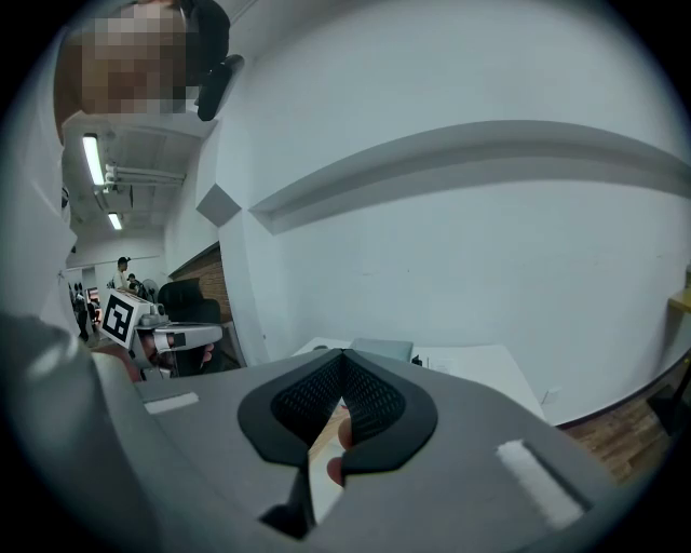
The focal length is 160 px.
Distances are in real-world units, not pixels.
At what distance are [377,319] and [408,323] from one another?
0.138 m

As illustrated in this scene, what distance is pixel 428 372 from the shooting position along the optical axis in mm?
70

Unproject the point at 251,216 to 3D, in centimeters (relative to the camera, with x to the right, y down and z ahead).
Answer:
(-54.0, -31.7, 82.5)

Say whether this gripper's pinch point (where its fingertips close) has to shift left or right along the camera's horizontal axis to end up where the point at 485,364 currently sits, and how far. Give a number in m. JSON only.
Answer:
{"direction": "right", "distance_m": 0.417}

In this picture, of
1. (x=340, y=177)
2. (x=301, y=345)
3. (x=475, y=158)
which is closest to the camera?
(x=475, y=158)

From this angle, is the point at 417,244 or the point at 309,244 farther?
the point at 309,244

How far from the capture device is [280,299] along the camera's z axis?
0.956 metres

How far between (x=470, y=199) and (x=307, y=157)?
643 millimetres

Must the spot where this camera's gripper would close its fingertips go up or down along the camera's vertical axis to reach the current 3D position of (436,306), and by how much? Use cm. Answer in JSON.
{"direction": "down", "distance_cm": 8.0}

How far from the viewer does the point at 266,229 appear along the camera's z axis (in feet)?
2.957

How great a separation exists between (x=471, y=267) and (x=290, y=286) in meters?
0.893

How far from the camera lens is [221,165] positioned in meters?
0.653

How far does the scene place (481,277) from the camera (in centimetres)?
49.2

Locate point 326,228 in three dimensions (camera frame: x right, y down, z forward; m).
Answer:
(-0.093, -0.211, 0.765)

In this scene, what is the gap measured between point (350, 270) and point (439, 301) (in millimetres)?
399

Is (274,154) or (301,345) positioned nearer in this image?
(274,154)

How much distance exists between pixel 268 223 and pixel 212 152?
0.572 metres

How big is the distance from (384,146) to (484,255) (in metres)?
0.510

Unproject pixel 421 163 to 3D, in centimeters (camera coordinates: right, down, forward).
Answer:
(29.2, -42.0, 52.9)

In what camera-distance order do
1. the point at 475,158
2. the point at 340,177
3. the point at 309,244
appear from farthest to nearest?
the point at 309,244 → the point at 340,177 → the point at 475,158

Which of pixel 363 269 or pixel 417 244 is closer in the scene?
pixel 417 244

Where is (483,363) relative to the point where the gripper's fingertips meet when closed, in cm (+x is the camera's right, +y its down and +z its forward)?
(41.4, 21.9, 25.5)

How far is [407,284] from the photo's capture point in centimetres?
62.5

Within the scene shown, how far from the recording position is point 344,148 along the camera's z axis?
1.620ft

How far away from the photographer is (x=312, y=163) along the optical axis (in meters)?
0.564

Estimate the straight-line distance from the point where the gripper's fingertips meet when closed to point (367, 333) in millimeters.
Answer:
682

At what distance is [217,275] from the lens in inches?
61.34
